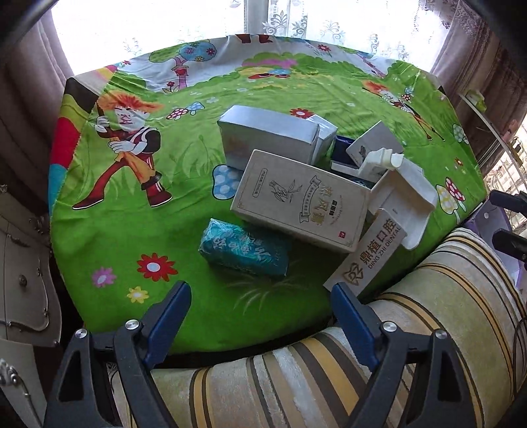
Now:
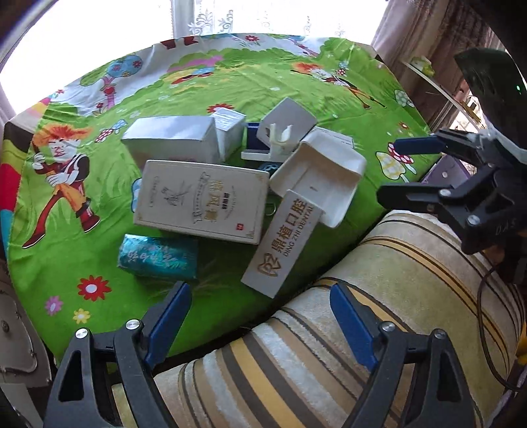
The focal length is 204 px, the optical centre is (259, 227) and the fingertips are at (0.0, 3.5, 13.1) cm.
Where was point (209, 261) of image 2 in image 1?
[292, 261]
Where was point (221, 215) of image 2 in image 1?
[327, 220]
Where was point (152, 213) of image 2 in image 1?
[255, 204]
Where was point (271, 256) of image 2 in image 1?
[357, 266]
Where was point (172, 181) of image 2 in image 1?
[282, 177]
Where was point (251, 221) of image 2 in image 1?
[353, 232]
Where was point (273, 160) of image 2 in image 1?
[361, 177]
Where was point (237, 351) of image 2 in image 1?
[315, 351]
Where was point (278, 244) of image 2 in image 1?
[365, 256]
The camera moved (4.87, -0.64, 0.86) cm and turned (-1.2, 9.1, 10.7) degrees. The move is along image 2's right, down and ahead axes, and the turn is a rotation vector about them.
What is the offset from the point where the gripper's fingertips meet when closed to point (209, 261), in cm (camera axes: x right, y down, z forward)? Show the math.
In image 1: (292, 261)
Lens distortion: small
Without the rotation = (292, 261) rotated by (1.2, -9.1, -10.7) degrees = (265, 253)
Parallax in x = 265 - 209 = 56 px
Pixels from centre = 265 - 259 = 6 px
Depth = (focal length * move right - pixels from centre * move ahead) / parallax = (204 * 4.87 - 6 * 0.86) / 56 = (993.48 - 5.16) / 56 = 988.32 / 56 = 17.6 cm
Right of the camera ~ -4.5 cm
Down from the camera ~ 3.1 cm
From the fingertips = (right, down, depth) - fingertips = (-4.5, 3.1, 17.6) - (0.0, 3.5, 13.1) = (-4.5, -0.4, 4.5) cm
Would the fingertips close on that exact spot? no
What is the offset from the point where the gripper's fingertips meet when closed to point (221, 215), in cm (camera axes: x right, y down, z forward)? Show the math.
In image 1: (327, 220)
Lens distortion: small
Without the rotation = (327, 220) rotated by (1.2, -9.1, -10.7) degrees = (290, 207)
Parallax in x = 290 - 221 = 69 px
Pixels from centre = 290 - 259 = 31 px
Depth = (focal length * move right - pixels from centre * move ahead) / parallax = (204 * 4.87 - 31 * 0.86) / 69 = (993.48 - 26.66) / 69 = 966.82 / 69 = 14.0 cm
Right of the camera = (x - centre x) * depth / focal length = (221 - 259) * 14.0 / 204 = -2.6 cm
Down from the camera = (y - centre y) * depth / focal length = (215 - 227) * 14.0 / 204 = -0.8 cm
From the fingertips = (right, down, depth) - fingertips = (-2.6, -0.8, 14.0) - (0.0, 3.5, 13.1) = (-2.6, -4.3, 0.9) cm
Would the fingertips close on that exact spot? no
